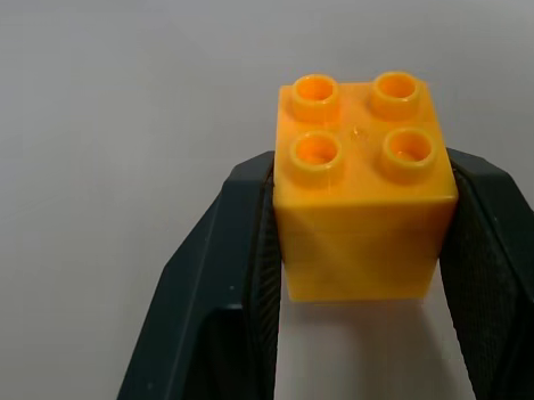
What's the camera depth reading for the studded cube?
0.076 m
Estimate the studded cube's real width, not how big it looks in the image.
0.031 m
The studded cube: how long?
0.047 m
